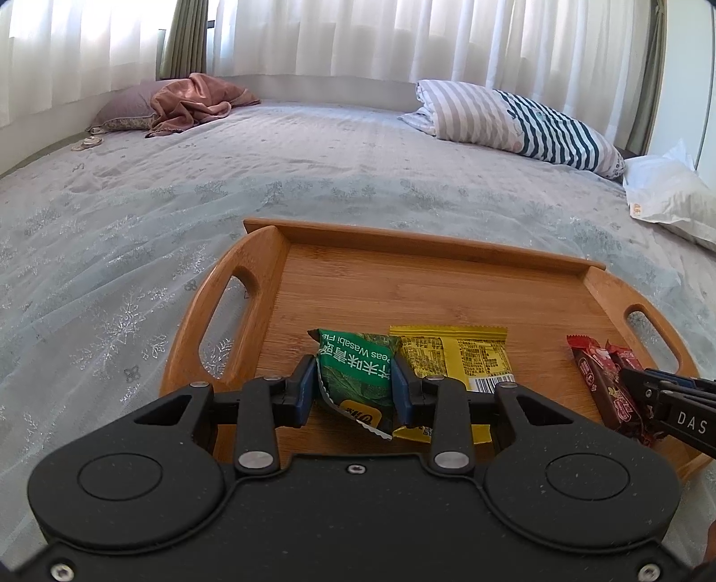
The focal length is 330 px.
Can you tell me whether pixel (x=148, y=140) or pixel (x=206, y=14) is closer to the camera?
pixel (x=148, y=140)
How much more distant from the viewpoint is pixel (x=338, y=169) than pixel (x=341, y=249)?
~22.0 centimeters
What's the z-distance of pixel (x=161, y=239) from the camera?
~24.9 centimeters
